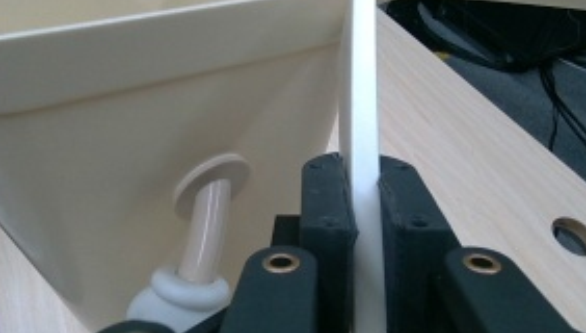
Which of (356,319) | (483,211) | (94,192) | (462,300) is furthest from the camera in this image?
(483,211)

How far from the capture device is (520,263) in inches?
17.14

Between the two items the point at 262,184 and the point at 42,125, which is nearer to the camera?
the point at 42,125

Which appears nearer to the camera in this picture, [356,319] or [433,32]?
[356,319]

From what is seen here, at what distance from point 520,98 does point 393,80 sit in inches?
52.33

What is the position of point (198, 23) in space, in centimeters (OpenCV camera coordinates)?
(-2.6, -4.0, 12.7)

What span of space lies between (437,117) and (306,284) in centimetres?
54.8

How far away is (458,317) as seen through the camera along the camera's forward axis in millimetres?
63

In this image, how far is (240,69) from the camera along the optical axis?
0.149 meters

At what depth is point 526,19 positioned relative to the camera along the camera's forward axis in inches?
65.70

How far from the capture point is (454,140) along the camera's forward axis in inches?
21.63

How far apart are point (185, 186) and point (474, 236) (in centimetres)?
36.4

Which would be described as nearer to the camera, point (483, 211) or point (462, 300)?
point (462, 300)

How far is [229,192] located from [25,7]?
161 millimetres

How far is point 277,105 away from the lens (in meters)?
0.173

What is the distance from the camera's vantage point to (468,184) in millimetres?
501

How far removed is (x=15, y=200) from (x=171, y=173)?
49 millimetres

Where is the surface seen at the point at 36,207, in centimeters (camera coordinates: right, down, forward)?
(-8.3, 1.3, 15.1)

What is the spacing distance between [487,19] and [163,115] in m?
1.927

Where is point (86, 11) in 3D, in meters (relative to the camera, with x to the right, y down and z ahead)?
(-0.120, -0.090, 0.266)

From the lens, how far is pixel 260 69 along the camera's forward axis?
154mm

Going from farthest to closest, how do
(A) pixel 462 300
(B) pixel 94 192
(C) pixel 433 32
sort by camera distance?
(C) pixel 433 32, (B) pixel 94 192, (A) pixel 462 300

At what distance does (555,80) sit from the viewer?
5.991 feet
